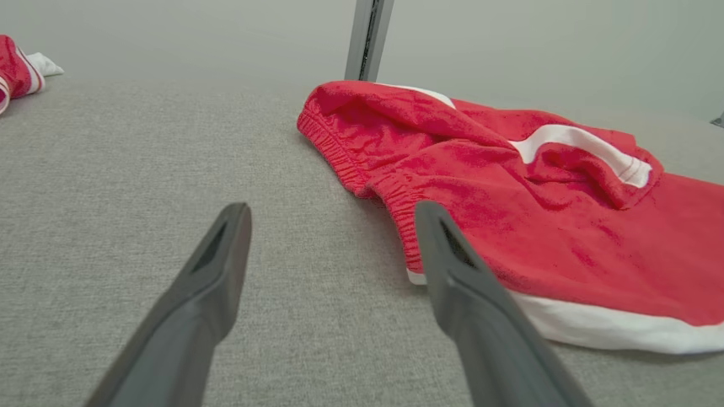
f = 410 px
From where this photo was taken, how far away is the point at (328, 249) in cm? Just the number.
23.4
What distance is the point at (519, 170) from the camera at in cm? Just the number.
29.0
What is the depth value of the point at (426, 143) in cm? Just the number.
30.5
Please report the distance between the lens and the point at (176, 374). Use cm. Just the number.
6.7
